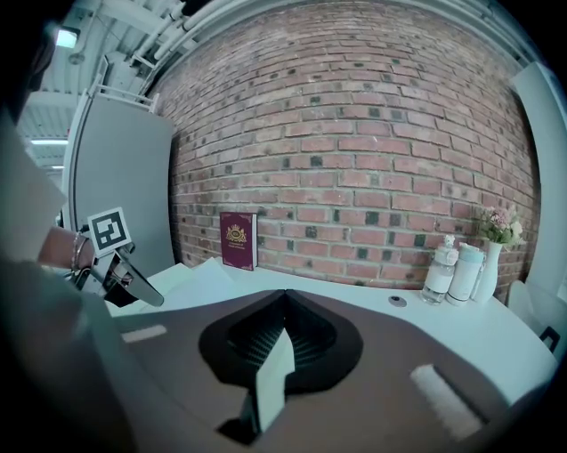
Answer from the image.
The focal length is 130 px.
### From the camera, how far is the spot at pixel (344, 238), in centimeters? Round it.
~41 centimeters

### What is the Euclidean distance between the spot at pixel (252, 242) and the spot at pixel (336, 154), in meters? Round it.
~0.41 meters

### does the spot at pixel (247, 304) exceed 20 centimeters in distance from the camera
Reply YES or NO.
NO

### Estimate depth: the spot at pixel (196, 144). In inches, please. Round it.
~23 inches

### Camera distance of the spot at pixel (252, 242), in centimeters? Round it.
~48 centimeters

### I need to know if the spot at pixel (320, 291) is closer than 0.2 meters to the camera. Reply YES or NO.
NO

